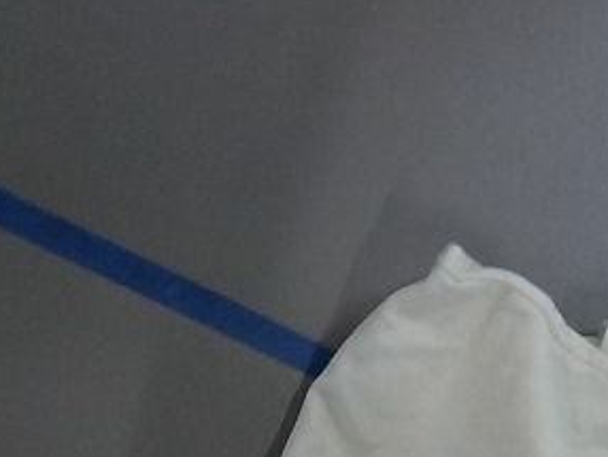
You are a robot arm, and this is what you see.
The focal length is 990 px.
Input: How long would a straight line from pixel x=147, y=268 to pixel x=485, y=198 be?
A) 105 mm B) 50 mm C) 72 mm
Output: A) 105 mm
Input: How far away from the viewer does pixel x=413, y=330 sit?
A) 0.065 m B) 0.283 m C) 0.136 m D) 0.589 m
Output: B) 0.283 m
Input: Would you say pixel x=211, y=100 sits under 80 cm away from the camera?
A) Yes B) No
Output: A) Yes
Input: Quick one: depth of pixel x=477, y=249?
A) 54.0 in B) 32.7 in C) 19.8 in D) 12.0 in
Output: D) 12.0 in
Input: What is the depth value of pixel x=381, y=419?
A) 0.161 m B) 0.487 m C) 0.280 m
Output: C) 0.280 m
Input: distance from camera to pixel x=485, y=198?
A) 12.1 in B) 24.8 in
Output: A) 12.1 in
